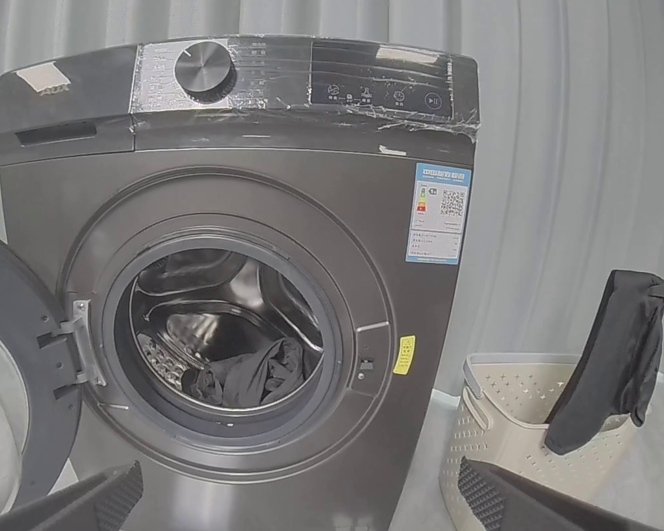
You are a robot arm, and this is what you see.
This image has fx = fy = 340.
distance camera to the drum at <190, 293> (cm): 68.9
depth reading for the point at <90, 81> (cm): 29.9
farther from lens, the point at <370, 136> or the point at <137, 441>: point at <137, 441>
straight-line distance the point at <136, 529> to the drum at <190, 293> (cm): 52.2
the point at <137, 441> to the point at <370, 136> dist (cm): 54.6
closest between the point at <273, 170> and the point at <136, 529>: point at <273, 170>
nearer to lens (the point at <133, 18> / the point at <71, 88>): point at <71, 88>
